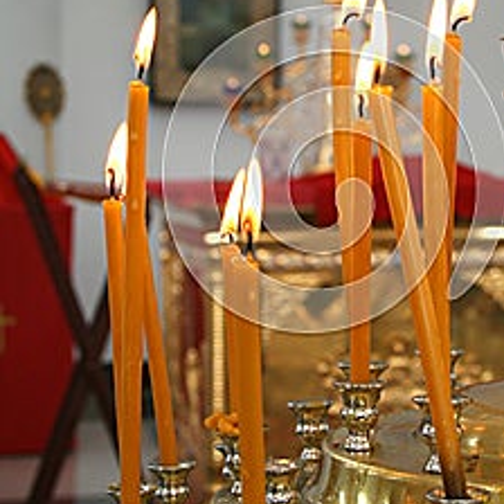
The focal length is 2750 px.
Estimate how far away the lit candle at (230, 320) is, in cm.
112.3
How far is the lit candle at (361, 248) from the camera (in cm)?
129.9
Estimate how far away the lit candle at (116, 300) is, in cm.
126.9
